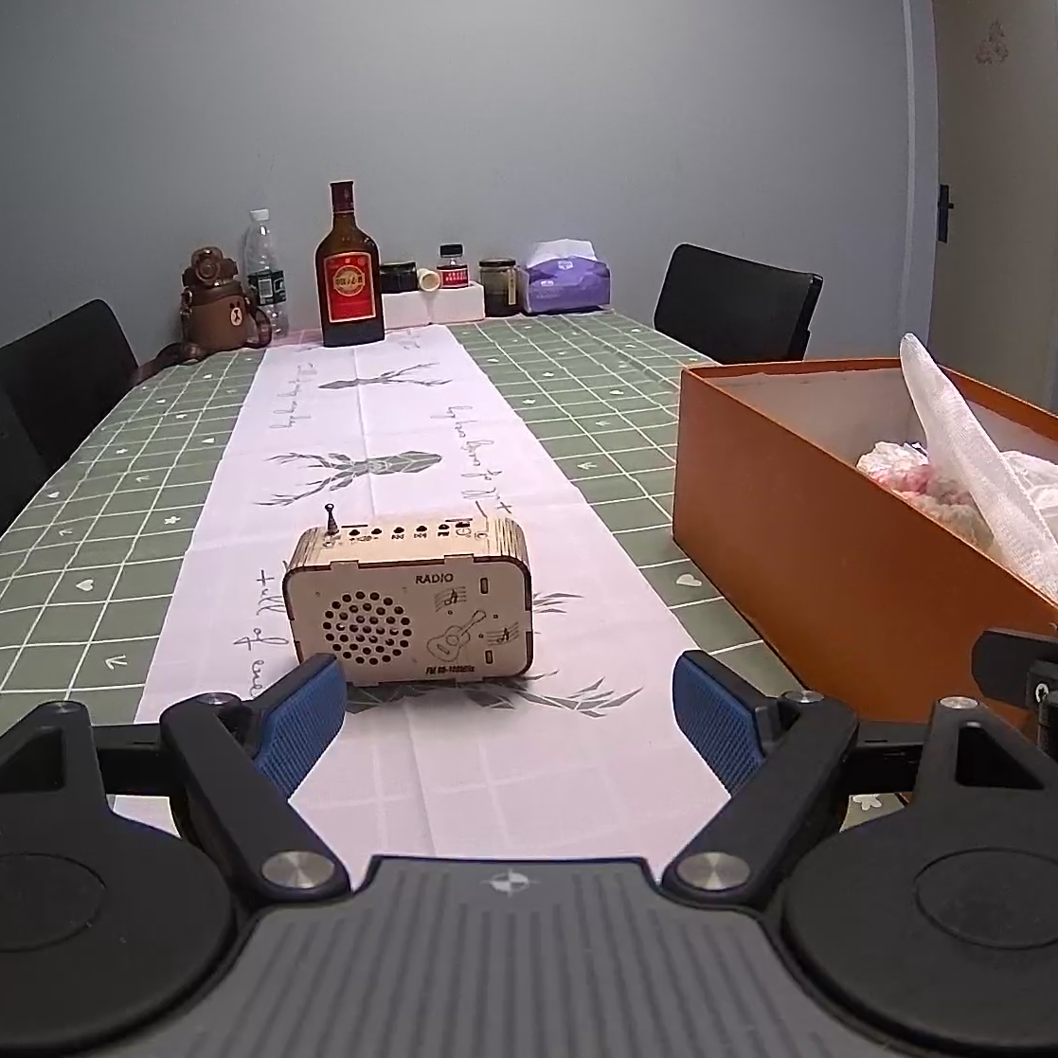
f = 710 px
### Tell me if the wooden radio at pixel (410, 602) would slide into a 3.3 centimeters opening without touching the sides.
No.

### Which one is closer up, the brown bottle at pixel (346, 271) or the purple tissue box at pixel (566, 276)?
The brown bottle, it seems.

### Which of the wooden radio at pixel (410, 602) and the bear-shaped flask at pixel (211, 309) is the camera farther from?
The bear-shaped flask is the more distant one.

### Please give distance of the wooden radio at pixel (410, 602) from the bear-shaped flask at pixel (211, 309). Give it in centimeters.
It comes to 90.7 centimeters.

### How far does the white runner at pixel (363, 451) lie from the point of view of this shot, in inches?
About 25.1 inches from the camera.

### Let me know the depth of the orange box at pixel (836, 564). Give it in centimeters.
29.2 centimeters.

